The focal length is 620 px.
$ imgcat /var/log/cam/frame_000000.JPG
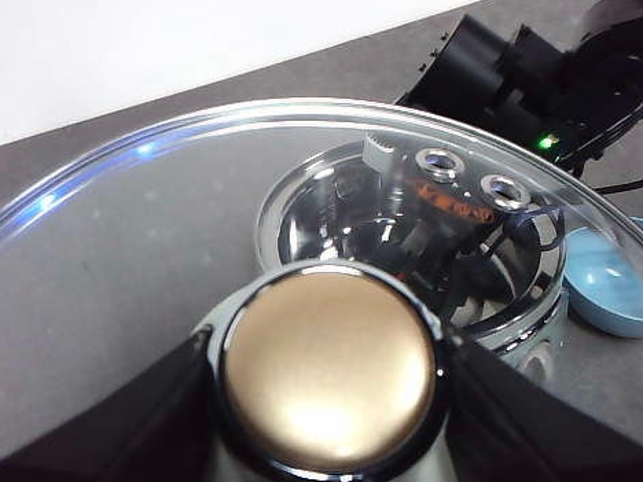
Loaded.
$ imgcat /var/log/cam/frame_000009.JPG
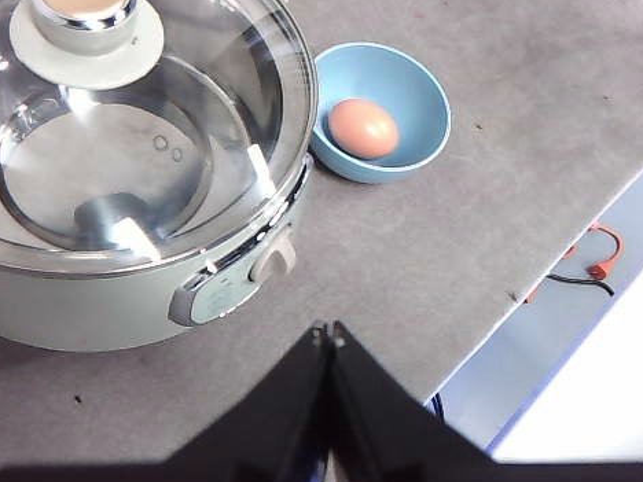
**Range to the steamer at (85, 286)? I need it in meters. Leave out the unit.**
0.288

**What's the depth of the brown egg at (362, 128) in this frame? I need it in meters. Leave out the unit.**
0.474

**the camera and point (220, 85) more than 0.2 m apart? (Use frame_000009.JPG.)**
yes

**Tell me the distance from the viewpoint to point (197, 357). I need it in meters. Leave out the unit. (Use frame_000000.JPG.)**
0.112

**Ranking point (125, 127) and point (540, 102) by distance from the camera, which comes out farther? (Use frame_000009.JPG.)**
point (540, 102)

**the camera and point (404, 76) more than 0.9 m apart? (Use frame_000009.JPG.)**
no

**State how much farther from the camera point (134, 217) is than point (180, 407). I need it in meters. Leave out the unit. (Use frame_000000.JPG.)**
0.104

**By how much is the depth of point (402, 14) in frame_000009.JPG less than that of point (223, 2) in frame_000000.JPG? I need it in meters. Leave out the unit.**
0.262

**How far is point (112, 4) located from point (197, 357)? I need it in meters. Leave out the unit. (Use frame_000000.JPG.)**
0.788

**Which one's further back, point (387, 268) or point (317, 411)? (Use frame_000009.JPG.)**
point (387, 268)

